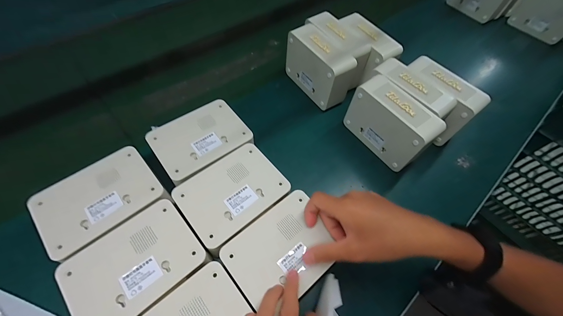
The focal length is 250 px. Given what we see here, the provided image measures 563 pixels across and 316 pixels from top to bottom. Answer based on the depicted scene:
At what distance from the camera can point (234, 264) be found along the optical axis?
0.297m

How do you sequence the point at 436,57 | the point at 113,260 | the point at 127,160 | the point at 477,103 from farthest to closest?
the point at 436,57 > the point at 477,103 > the point at 127,160 > the point at 113,260

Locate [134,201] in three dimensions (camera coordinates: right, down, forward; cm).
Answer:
(-19.3, 5.8, 32.5)

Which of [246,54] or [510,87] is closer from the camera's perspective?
[246,54]

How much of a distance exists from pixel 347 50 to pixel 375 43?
0.210 feet

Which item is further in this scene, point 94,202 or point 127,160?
point 127,160

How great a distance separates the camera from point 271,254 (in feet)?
1.003

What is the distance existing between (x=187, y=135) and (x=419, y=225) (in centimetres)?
33.7

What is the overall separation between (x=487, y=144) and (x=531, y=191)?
17.46 inches

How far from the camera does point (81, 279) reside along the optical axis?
0.274 meters

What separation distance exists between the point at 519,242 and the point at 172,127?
0.965m

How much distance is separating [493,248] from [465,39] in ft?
2.495

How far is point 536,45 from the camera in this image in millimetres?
682

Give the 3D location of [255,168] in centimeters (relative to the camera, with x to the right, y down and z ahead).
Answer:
(-3.9, 1.5, 36.4)

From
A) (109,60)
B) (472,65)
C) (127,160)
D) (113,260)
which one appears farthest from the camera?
(472,65)

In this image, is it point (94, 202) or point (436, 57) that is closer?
point (94, 202)

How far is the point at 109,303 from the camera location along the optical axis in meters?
0.265

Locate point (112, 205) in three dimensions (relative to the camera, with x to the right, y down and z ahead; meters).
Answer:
(-0.218, 0.061, 0.319)

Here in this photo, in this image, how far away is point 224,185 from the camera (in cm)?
34.8

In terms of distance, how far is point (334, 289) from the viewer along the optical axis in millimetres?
296

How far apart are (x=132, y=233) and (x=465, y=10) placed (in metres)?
0.981

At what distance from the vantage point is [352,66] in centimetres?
43.4

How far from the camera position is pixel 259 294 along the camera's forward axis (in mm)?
282
